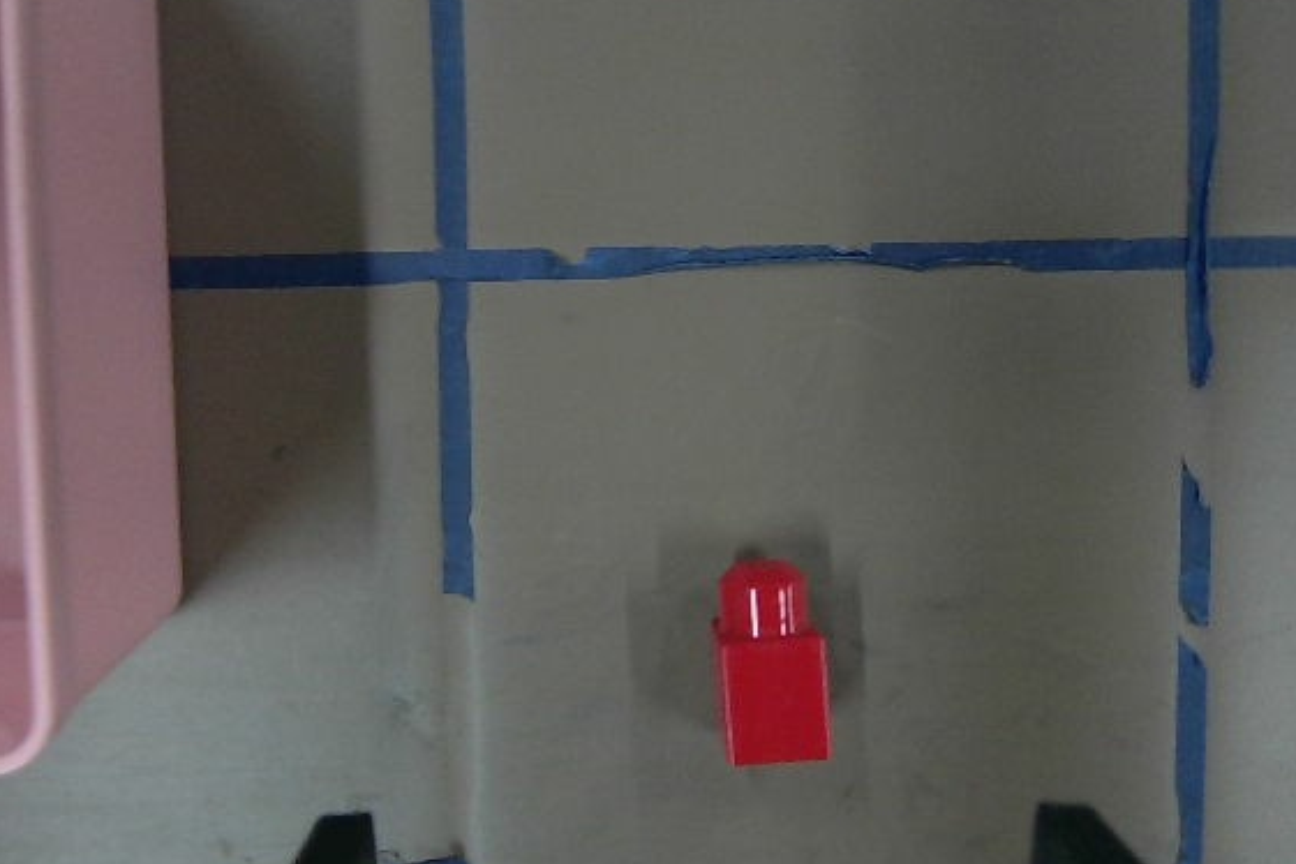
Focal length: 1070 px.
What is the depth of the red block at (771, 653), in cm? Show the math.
Physical size ≈ 5.9 cm
Edge pixels: (762, 562), (782, 760)
Apparent size = √((782 - 762)² + (760 - 562)²) = 199 px
Distance = focal length · physical size / apparent size = 1070 · 5.9 / 199 = 31.7 cm
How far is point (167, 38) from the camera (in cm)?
32.6
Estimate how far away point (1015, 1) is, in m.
0.331
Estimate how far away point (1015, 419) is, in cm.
34.2
